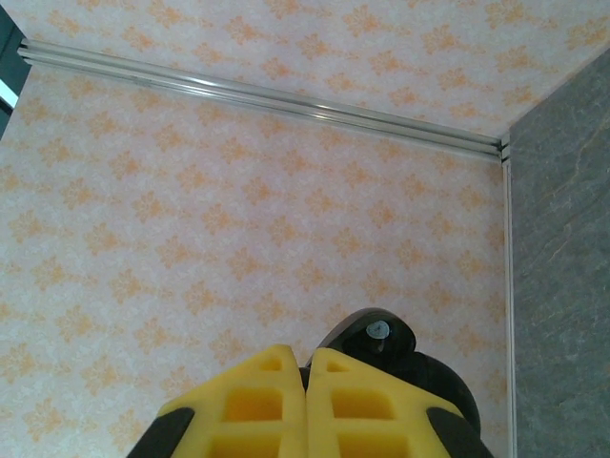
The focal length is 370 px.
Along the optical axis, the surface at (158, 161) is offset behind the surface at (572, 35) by 6.6 inches.
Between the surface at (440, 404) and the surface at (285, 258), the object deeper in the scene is the surface at (285, 258).
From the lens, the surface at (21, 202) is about 25.1 inches away.
